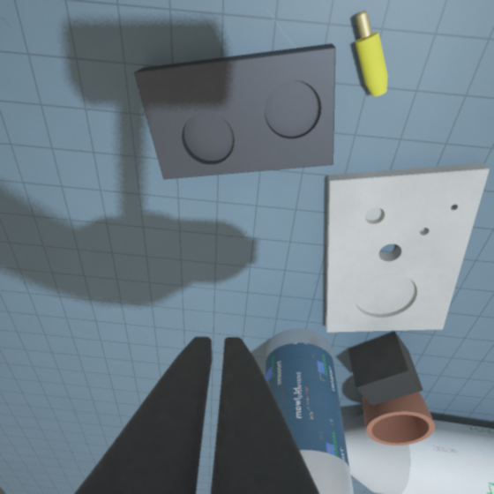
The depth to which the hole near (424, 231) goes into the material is 0.2 inches.
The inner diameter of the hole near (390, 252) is 0.6 inches.
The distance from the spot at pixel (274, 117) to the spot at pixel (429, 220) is 4.6 inches.
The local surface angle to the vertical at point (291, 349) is 0 degrees.
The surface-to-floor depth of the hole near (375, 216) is 0.2 inches.
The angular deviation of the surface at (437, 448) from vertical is 13 degrees.
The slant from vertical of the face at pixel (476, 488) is 59 degrees.
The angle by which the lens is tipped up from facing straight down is 36 degrees.
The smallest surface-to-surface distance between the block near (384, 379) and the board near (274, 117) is 6.5 inches.
